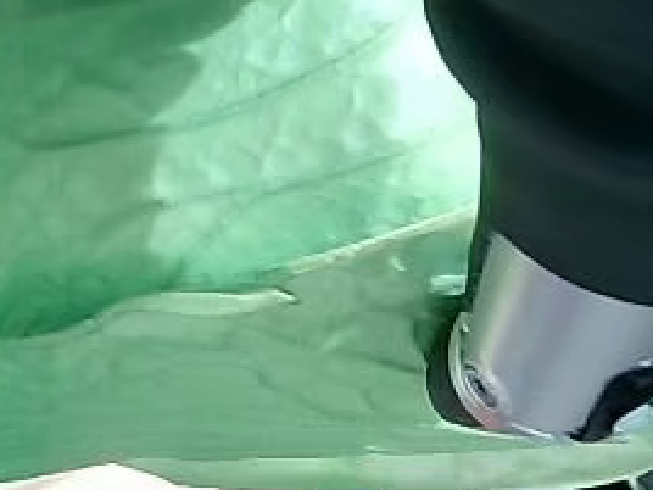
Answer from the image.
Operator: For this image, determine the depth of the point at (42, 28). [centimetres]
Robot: ~11.1 centimetres
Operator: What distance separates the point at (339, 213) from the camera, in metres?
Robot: ~0.114 metres
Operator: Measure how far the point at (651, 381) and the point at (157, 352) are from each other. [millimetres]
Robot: ~63 millimetres
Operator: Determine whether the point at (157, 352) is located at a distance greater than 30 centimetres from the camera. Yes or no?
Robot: No
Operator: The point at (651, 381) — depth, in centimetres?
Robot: ~9.0 centimetres
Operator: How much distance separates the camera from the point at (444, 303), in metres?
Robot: ~0.107 metres
